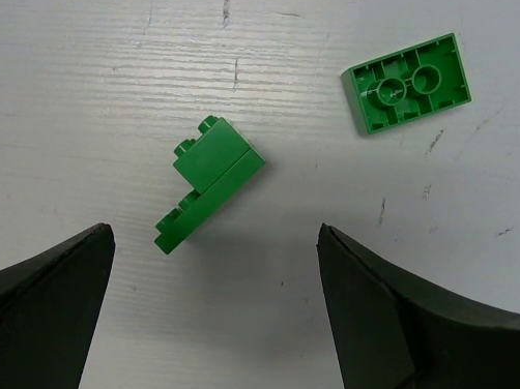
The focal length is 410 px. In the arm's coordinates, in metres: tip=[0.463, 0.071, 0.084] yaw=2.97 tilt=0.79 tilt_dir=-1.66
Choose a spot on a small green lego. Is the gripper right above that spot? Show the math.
Small green lego: pixel (217, 162)
Going straight down, the gripper lands at: (230, 208)
Offset right in the picture ≈ -0.003 m
Offset up in the picture ≈ 0.026 m
Picture right, in the arm's axes = (cos(yaw), sin(yaw)) = (cos(2.97), sin(2.97)) = (-0.985, 0.171)
Picture up, in the arm's axes = (-sin(yaw), cos(yaw)) = (-0.171, -0.985)
Move = offset right × picture right + offset up × picture up = -0.003 × (-0.985, 0.171) + 0.026 × (-0.171, -0.985) = (-0.001, -0.026) m
New position = tip + move = (0.463, 0.071) + (-0.001, -0.026) = (0.462, 0.045) m
Distance to move = √((-0.001)² + (-0.026)²) = 0.026 m
Lined up (within 0.02 m)? 0.026 ≥ 0.02, so no
